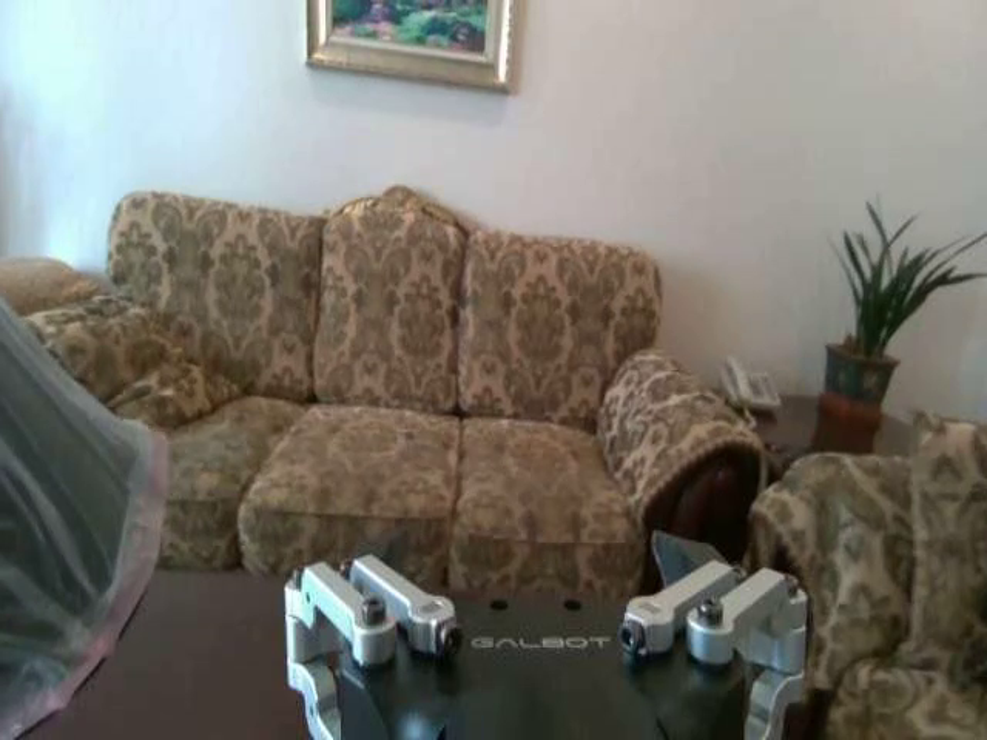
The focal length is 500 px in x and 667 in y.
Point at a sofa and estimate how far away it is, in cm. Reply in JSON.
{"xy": [417, 401], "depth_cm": 188.0}
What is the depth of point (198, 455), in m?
1.41
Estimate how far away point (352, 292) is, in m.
1.86
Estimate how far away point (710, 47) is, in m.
2.03
